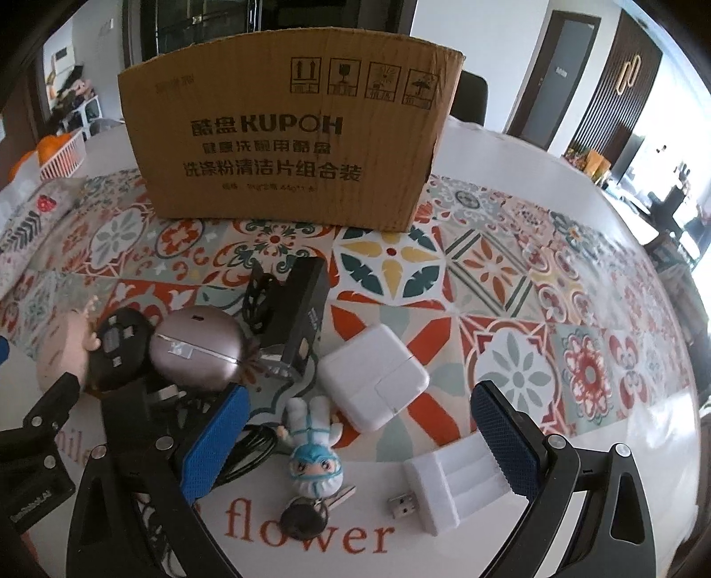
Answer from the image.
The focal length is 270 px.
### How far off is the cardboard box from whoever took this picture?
135 millimeters

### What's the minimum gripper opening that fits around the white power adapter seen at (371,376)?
44 millimeters

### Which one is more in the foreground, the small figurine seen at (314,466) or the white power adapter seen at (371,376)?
the small figurine

